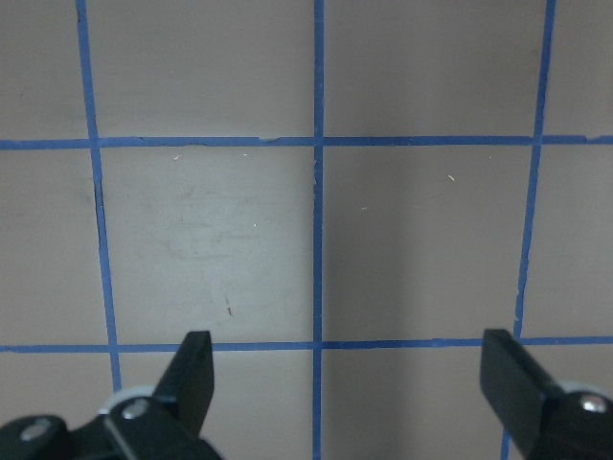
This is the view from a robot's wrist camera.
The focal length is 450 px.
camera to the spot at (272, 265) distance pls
~510 mm.
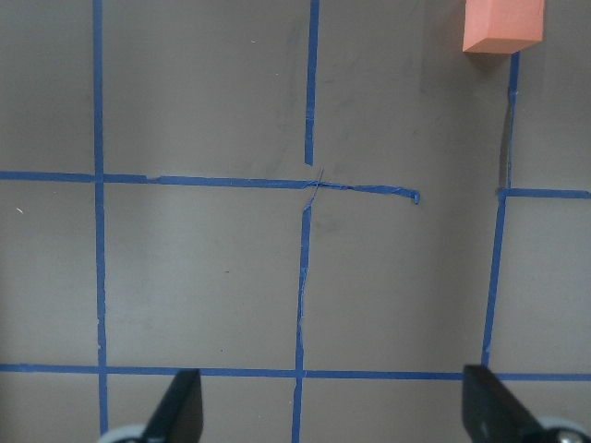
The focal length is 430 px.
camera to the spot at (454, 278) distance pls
~534 mm.
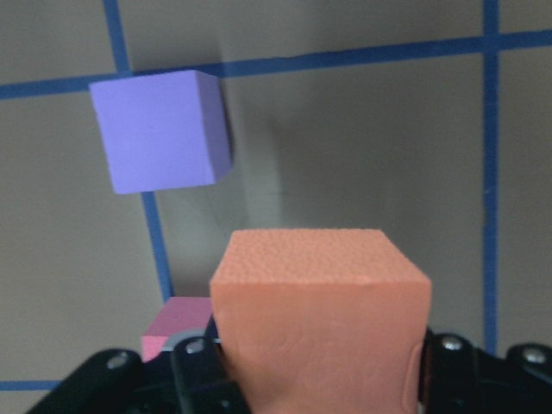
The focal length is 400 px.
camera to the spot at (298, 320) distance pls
~108 mm.
